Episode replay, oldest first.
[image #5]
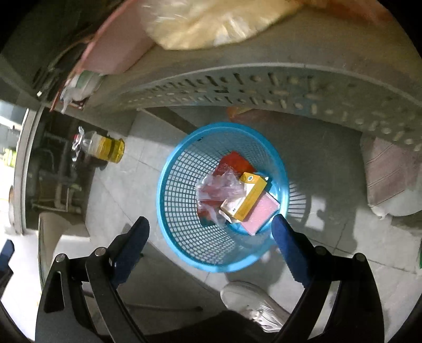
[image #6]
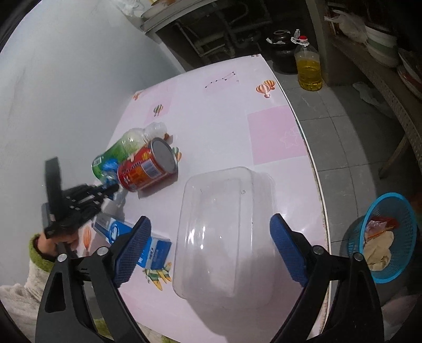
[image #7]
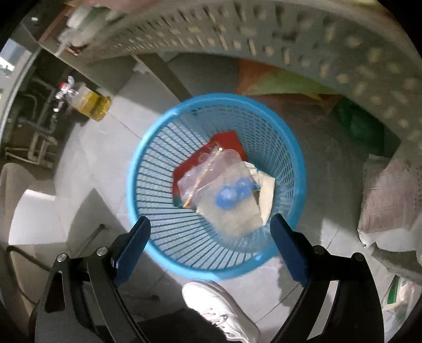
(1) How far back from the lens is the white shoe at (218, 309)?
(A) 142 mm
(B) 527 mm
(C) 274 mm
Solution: C
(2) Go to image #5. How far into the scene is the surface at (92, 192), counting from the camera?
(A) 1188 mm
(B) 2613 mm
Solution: A
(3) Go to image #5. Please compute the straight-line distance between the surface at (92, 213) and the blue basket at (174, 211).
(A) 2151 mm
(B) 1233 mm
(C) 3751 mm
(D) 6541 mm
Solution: B
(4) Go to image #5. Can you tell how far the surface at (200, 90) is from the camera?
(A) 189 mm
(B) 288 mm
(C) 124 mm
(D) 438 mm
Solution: C
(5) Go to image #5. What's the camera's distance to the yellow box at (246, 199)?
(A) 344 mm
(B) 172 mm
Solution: A
